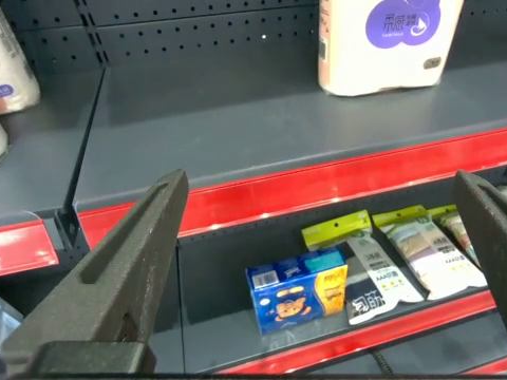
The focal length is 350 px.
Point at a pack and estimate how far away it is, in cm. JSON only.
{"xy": [379, 288], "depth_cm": 65.0}
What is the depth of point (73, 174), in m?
0.324
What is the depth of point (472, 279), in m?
0.685
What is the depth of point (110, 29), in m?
0.481
